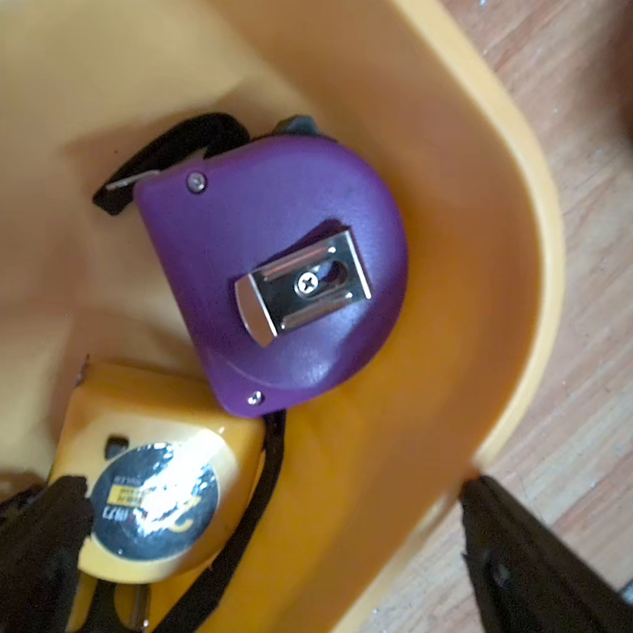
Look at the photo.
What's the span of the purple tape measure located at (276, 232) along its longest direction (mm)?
83 millimeters
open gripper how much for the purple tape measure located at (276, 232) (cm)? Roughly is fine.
6 centimeters
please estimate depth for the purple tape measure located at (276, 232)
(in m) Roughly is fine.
0.10 meters
